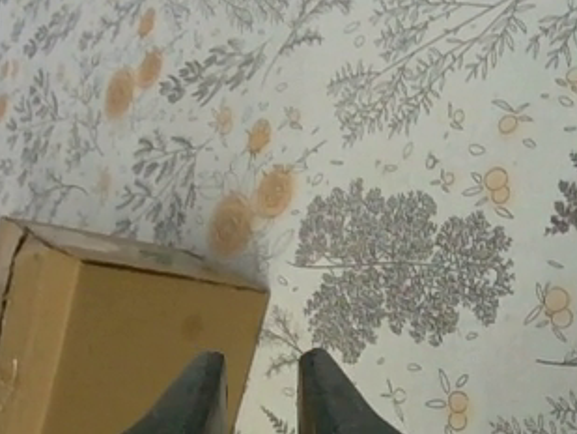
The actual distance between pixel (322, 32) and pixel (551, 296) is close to 0.20 m.
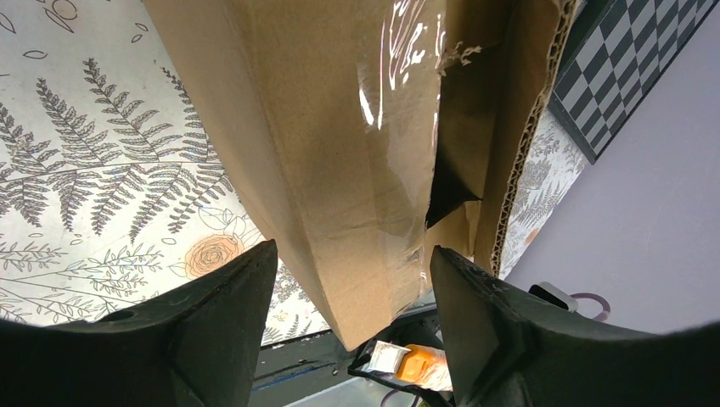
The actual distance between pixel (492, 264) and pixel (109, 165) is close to 0.19 m.
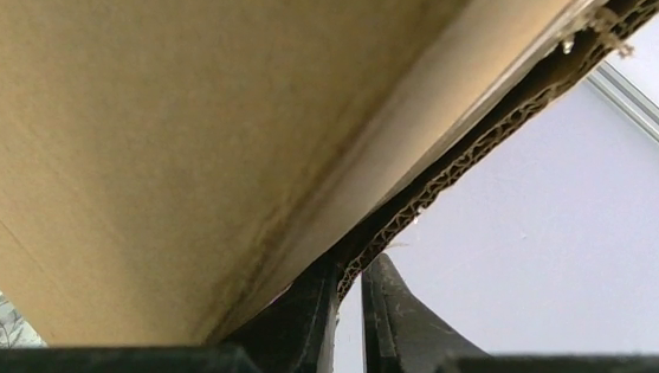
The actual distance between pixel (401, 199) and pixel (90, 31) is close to 0.06 m.
